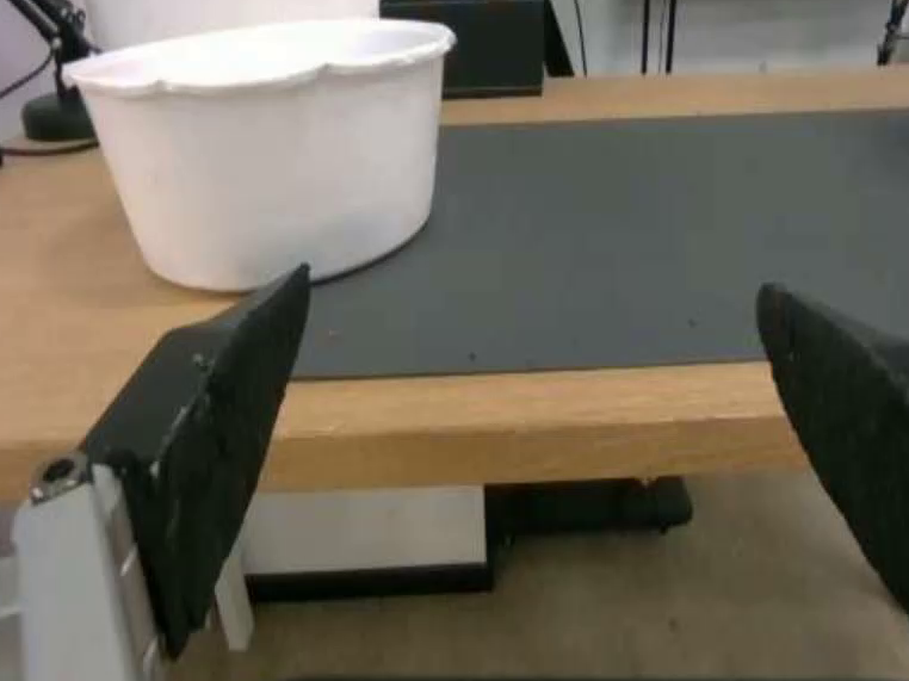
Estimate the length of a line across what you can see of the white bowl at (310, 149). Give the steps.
True size ≈ 18.7 cm
Opposite edges: (114, 177), (437, 131)
Apparent size = √((437 − 114)² + (177 − 131)²) = 326 px
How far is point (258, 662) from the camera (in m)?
1.083
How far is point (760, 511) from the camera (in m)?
1.318
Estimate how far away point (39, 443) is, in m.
0.255
